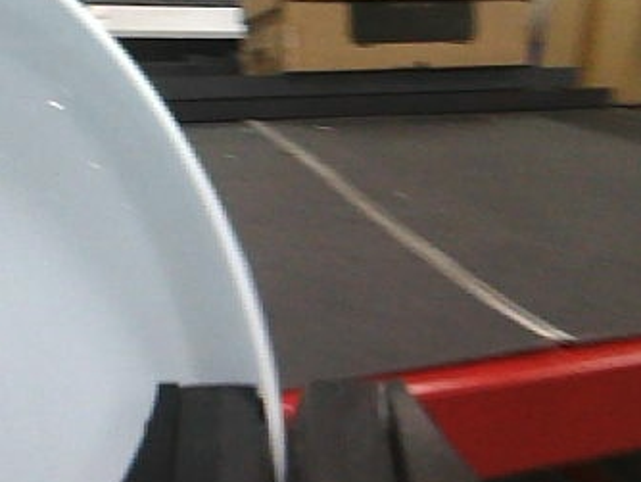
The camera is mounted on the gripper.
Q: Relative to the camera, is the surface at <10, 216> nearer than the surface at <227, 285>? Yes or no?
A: No
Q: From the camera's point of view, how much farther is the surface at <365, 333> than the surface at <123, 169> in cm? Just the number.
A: 72.0
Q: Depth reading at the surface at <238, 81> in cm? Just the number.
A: 155.8
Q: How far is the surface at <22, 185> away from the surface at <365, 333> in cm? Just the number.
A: 72.1
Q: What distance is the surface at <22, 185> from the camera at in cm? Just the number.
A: 15.0
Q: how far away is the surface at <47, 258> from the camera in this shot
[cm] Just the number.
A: 14.9
